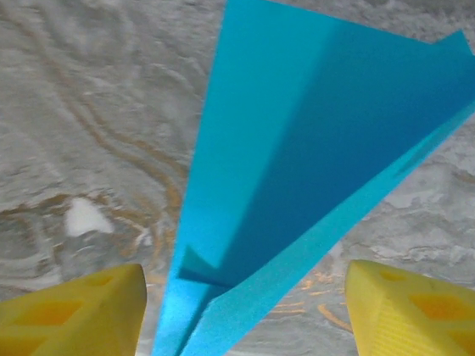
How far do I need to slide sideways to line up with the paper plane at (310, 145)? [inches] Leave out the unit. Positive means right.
0.9
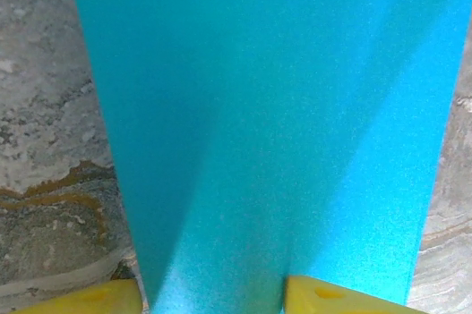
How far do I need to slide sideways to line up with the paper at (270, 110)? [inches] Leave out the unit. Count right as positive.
0.5
